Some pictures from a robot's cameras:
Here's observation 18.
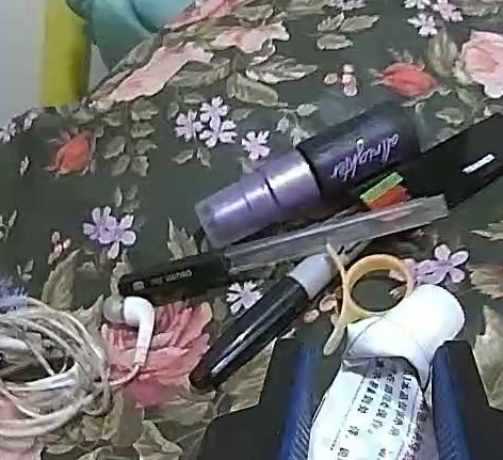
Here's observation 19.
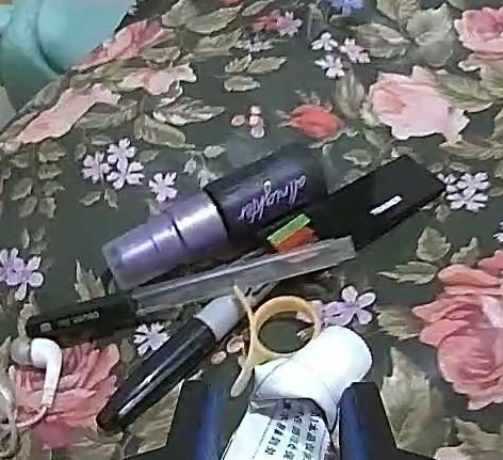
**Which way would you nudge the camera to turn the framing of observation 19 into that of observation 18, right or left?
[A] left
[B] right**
[A]

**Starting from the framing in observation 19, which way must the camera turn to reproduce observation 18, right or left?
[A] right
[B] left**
[B]

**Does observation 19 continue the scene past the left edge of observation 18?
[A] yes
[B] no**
[B]

